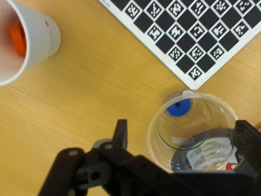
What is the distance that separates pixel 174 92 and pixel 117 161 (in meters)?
0.215

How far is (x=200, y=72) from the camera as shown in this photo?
27.8cm

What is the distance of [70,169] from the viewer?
0.316 ft

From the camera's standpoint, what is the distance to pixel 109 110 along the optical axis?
0.313 m

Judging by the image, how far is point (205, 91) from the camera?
0.963ft

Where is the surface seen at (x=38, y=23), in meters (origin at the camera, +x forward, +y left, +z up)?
(0.211, 0.093, 0.076)

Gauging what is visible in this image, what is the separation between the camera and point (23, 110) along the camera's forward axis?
32.3 centimetres

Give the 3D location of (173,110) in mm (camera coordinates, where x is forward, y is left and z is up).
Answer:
(301, -65, -19)

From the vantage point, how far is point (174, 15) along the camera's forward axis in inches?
10.09

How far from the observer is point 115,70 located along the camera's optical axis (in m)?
0.294

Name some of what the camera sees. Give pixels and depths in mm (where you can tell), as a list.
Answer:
- white paper cup [40,38]: 207 mm
- blue disc [180,110]: 301 mm
- clear cup [200,117]

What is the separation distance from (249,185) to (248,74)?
0.801 ft

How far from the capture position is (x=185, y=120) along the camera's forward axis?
306 mm

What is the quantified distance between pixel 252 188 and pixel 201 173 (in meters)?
0.024

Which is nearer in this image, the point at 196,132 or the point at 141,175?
the point at 141,175

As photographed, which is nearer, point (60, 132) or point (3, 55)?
point (3, 55)

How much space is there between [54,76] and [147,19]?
0.157 metres

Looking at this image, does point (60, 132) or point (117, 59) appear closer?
point (117, 59)
